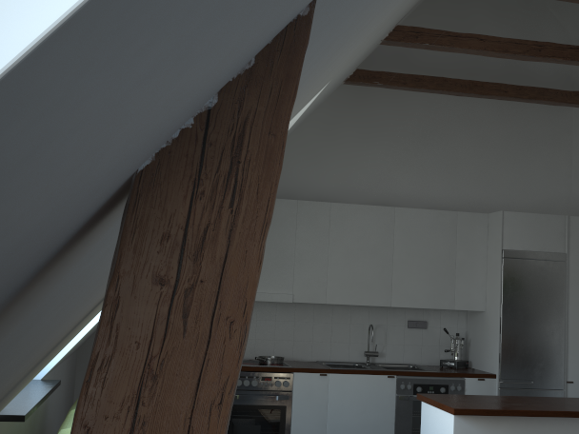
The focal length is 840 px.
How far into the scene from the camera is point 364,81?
773 cm

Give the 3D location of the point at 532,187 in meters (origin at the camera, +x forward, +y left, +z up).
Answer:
(8.37, -2.44, 0.29)

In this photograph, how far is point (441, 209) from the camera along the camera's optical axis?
820 centimetres

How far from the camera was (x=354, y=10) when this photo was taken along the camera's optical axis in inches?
62.1

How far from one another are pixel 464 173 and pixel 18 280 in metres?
7.72

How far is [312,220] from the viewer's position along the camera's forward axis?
7.53m

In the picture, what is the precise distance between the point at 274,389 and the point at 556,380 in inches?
99.0

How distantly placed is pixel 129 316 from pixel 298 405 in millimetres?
6407

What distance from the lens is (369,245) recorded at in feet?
24.9

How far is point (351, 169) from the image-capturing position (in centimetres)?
810

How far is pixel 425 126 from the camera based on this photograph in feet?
27.1

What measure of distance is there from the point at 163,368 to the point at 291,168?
7173 millimetres

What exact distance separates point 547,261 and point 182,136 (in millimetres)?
7066

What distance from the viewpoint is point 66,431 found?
4.21 metres

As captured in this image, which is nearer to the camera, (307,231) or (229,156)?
(229,156)

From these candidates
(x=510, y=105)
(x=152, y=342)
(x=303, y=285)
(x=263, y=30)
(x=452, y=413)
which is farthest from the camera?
(x=510, y=105)

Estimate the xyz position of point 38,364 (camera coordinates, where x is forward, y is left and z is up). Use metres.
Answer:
(2.90, 0.84, -0.49)

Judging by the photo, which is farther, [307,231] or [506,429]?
[307,231]

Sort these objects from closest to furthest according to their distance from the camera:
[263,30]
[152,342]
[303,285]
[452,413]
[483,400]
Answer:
[263,30] → [152,342] → [452,413] → [483,400] → [303,285]

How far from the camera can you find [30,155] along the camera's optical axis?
46 cm

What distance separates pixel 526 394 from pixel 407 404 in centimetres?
108

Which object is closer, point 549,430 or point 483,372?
point 549,430

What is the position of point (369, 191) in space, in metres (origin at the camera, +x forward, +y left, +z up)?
(8.11, -0.77, 0.24)
